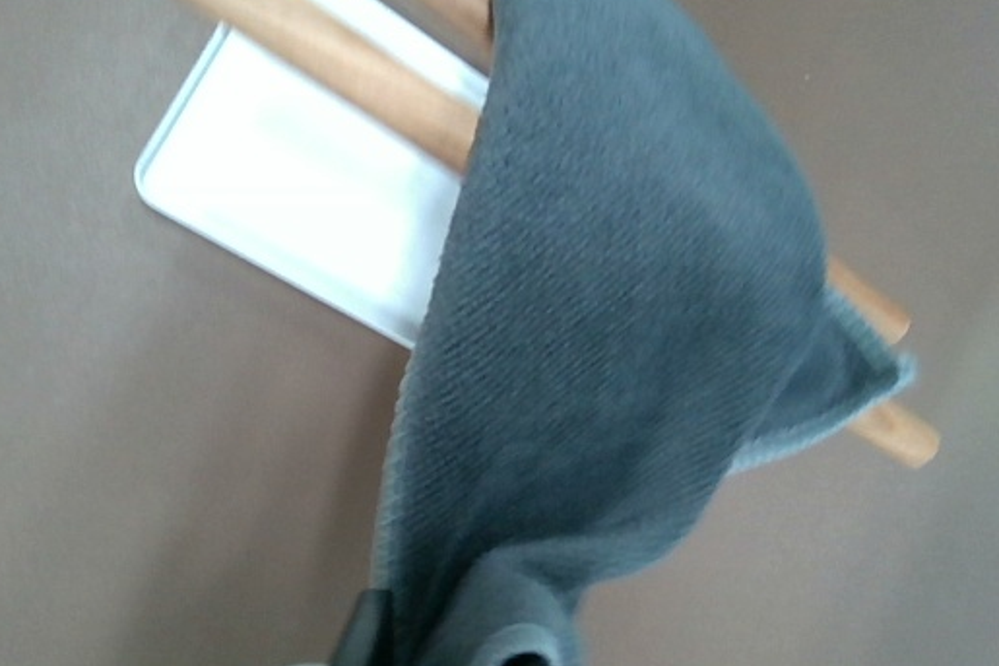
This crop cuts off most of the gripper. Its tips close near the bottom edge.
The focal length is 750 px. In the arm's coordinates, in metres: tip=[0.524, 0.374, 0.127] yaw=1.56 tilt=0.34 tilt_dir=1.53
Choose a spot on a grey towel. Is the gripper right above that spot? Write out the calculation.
Grey towel: at (635, 334)
Going straight down, the gripper lands at: (349, 485)
Gap right in the image ≈ 0.040 m
Gap up in the image ≈ 0.065 m
Image right, in the arm's axes = (cos(yaw), sin(yaw)) = (cos(1.56), sin(1.56)) = (0.011, 1.000)
Image up, in the arm's axes = (-sin(yaw), cos(yaw)) = (-1.000, 0.011)
Move = gap right × image right + gap up × image up = 0.040 × (0.011, 1.000) + 0.065 × (-1.000, 0.011) = (-0.065, 0.041) m
Goal = tip + move = (0.524, 0.374) + (-0.065, 0.041) = (0.459, 0.415) m
Length of the move = √((-0.065)² + 0.041²) = 0.077 m
Lined up (within 0.02 m)? 0.077 ≥ 0.02, so no
